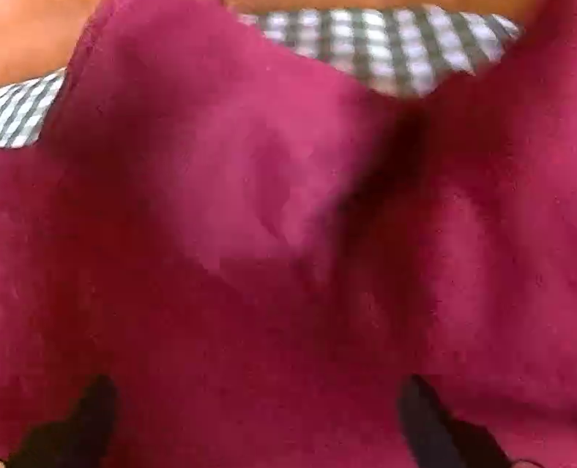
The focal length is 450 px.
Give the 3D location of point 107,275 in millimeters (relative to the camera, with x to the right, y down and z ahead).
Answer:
(-91, 20, 213)

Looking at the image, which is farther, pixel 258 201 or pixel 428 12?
pixel 428 12

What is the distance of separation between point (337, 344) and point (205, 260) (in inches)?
2.96

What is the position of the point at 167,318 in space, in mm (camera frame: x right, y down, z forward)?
(-54, 37, 193)

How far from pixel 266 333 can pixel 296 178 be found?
7.1 centimetres

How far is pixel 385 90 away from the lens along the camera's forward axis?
307 mm

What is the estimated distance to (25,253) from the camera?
0.762ft

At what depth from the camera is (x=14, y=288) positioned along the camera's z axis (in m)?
0.22

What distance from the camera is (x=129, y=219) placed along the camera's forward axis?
23.3 centimetres

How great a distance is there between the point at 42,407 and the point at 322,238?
0.15 meters

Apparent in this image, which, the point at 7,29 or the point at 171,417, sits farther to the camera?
the point at 7,29

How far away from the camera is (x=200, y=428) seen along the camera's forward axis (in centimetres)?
16.0

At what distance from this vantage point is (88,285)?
211 mm

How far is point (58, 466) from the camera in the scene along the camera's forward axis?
0.227 feet

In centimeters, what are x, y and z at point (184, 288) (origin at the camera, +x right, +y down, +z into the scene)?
(-4.7, 2.5, 20.2)

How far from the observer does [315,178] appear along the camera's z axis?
0.667 feet

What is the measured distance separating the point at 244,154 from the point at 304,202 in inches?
1.40

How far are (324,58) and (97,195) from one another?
21.2 cm

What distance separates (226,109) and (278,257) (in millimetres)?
73

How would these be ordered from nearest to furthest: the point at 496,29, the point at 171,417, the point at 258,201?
the point at 171,417, the point at 258,201, the point at 496,29

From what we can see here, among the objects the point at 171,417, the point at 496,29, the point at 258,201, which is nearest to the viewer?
the point at 171,417

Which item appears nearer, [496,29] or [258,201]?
[258,201]

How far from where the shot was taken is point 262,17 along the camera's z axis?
1.375 ft
